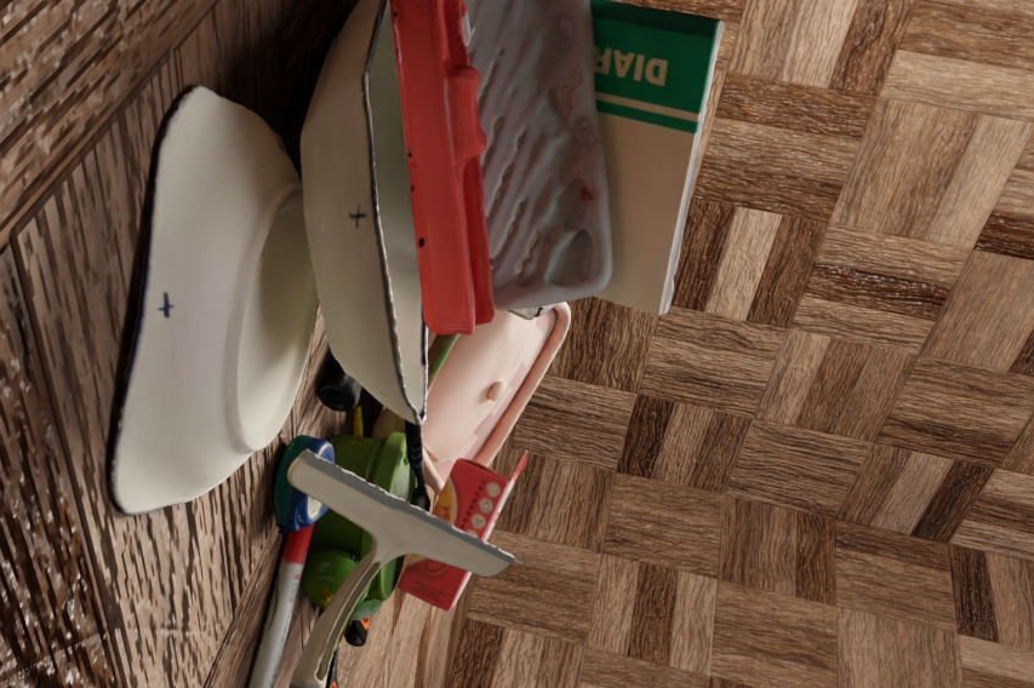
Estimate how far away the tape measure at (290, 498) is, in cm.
65.0
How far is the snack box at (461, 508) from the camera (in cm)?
82.9
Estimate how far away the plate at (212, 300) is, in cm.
46.2
